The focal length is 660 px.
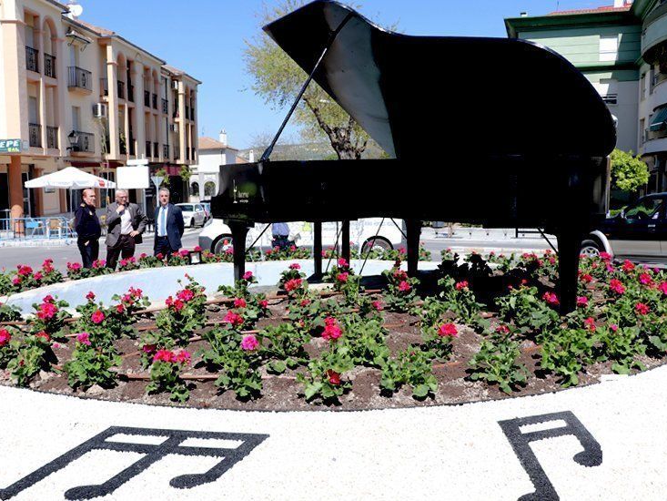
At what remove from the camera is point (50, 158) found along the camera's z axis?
32.1 m

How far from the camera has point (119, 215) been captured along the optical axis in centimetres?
1052

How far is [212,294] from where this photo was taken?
761cm

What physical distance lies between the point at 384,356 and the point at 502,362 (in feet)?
3.10

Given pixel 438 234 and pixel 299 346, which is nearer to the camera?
pixel 299 346

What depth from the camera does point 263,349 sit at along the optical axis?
18.1 feet

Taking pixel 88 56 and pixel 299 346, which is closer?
pixel 299 346

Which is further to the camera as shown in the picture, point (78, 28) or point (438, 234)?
point (78, 28)

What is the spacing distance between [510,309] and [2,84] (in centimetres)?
2821

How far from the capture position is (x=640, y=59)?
39405 millimetres

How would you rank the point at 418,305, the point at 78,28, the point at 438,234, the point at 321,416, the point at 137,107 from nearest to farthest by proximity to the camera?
the point at 321,416 → the point at 418,305 → the point at 438,234 → the point at 78,28 → the point at 137,107

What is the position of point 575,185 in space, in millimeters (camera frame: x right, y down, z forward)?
(2344, -631, 6508)

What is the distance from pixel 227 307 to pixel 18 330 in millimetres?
2058

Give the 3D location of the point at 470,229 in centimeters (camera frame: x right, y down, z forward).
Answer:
(613, -96, 2984)

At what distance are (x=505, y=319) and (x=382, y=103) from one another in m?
2.68

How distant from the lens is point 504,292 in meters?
7.59

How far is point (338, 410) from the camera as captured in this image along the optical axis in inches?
191

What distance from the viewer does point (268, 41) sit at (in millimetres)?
33343

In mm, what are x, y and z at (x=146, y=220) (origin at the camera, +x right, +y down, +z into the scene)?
(-3170, -500, 11098)

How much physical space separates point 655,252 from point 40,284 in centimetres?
1194

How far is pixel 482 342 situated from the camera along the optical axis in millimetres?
6024

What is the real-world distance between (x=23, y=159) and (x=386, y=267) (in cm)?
2508

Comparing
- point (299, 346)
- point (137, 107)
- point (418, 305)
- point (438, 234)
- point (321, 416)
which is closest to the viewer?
point (321, 416)
